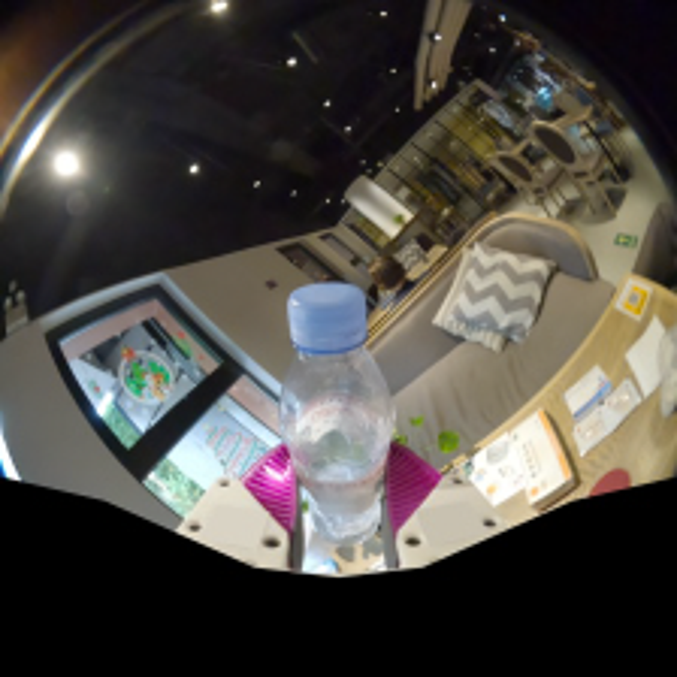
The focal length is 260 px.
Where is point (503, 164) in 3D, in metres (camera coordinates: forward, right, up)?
(1.903, 1.727, 1.826)

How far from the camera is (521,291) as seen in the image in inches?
34.76

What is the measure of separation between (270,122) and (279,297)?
2.057m

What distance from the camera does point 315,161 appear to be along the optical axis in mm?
3405

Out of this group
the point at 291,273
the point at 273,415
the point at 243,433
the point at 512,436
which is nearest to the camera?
the point at 512,436

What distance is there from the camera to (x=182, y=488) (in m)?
0.972

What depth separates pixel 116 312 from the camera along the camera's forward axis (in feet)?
4.376

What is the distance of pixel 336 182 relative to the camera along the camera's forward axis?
4387 millimetres

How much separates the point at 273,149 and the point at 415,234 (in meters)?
2.940

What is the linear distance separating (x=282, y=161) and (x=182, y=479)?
3.472 metres

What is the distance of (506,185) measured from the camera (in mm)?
4034

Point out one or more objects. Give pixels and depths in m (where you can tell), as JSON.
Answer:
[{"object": "green printed sheet", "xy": [207, 460], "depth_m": 1.198}, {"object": "zigzag cushion", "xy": [494, 291], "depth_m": 0.964}, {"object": "clear plastic water bottle", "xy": [333, 418]}, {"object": "white table", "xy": [89, 379]}]

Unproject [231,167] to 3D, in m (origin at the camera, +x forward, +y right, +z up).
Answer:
(2.162, -1.141, 1.772)

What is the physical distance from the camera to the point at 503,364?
896 mm

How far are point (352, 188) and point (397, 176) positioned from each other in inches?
54.90

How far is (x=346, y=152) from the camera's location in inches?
150.78

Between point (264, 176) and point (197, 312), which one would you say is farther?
point (264, 176)

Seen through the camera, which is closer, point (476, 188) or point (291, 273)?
point (291, 273)
